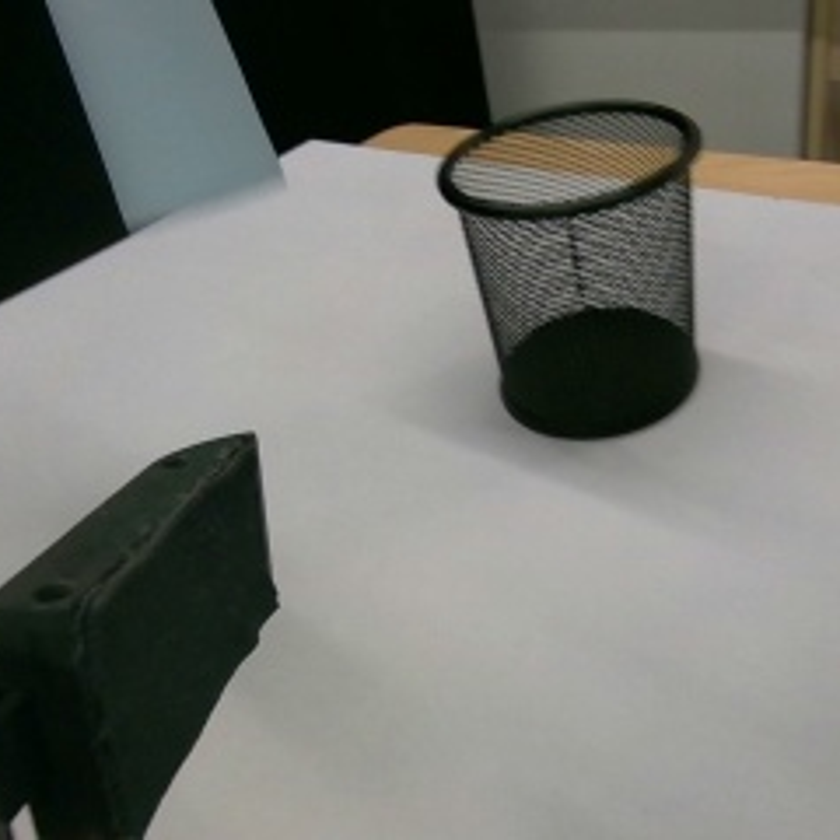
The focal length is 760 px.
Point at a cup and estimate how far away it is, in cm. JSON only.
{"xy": [575, 264], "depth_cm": 24.1}
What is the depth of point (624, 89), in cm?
157.6
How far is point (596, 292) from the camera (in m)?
0.249
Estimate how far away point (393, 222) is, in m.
0.481
